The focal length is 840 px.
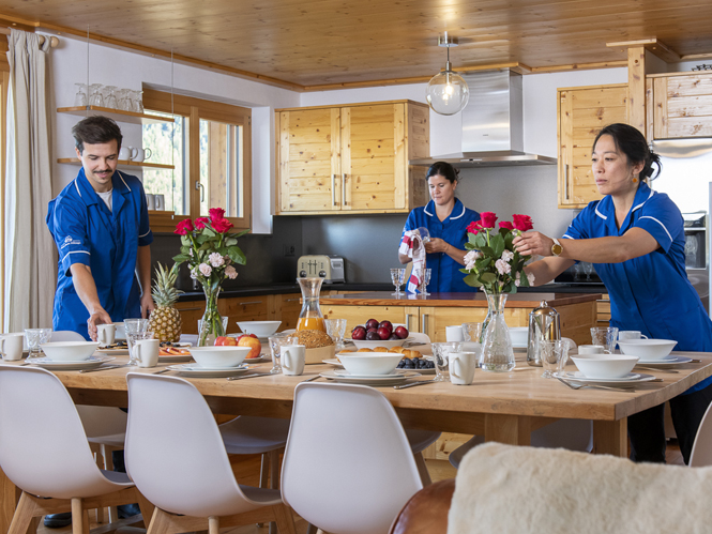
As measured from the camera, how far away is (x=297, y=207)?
6.82 m

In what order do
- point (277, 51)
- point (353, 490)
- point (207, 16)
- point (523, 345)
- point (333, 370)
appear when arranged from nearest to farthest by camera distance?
1. point (353, 490)
2. point (333, 370)
3. point (523, 345)
4. point (207, 16)
5. point (277, 51)

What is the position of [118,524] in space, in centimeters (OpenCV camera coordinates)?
(-86, 94, 307)

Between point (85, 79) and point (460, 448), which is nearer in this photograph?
point (460, 448)

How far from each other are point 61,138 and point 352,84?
2642 millimetres

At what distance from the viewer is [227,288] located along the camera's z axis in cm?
635

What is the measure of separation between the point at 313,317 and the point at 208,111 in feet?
13.6

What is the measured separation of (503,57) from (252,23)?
6.32ft

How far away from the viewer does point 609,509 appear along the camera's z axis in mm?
757

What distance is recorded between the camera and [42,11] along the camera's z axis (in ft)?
15.2

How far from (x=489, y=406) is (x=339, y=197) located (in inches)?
196

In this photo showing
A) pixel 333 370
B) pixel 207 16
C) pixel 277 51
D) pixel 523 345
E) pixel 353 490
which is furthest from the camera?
pixel 277 51

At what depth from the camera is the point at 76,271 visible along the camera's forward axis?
3.26m

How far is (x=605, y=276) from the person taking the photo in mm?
2759

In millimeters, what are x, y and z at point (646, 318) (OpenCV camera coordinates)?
(945, 167, 2732)

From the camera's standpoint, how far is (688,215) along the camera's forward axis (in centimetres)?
488

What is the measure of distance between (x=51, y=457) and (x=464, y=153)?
15.1 feet

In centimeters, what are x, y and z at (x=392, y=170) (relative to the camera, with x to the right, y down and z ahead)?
(28, -74, 647)

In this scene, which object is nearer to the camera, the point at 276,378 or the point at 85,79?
the point at 276,378

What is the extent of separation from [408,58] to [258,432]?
3.77 m

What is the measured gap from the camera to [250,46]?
5620mm

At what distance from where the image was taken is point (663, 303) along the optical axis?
8.83ft

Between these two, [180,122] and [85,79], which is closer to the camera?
[85,79]
